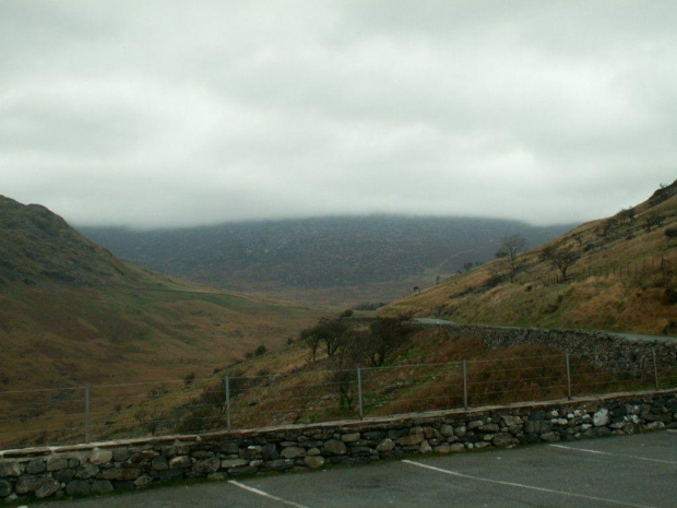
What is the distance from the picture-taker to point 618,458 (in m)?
11.5

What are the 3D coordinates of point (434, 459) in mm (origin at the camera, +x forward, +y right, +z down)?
(11922, 1868, 4014)

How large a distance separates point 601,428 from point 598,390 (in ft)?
20.7

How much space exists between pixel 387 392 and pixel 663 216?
44.5 m

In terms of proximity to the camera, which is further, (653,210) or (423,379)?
(653,210)

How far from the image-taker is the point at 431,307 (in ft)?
258

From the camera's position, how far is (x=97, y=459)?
10.5 meters

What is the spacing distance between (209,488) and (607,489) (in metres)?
6.46

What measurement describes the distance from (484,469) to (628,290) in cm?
2640

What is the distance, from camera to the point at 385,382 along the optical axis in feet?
101

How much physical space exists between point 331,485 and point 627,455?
584 centimetres

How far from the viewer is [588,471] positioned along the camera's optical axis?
10570 millimetres

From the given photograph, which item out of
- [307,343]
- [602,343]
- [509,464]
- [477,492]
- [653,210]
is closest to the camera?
[477,492]

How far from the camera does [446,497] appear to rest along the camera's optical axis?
931 cm

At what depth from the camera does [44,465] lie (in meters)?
10.3

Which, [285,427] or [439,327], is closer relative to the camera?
[285,427]

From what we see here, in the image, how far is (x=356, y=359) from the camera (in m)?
40.1

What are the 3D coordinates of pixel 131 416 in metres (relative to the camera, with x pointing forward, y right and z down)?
(39.53, -13.42, 10.55)

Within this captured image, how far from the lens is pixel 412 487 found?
392 inches

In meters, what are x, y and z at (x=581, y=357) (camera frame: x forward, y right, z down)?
(23.45, 9.35, 3.99)

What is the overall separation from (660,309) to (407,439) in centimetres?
2139

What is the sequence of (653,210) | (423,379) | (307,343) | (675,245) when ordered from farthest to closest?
(653,210), (307,343), (675,245), (423,379)

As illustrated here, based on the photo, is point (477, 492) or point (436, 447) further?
point (436, 447)
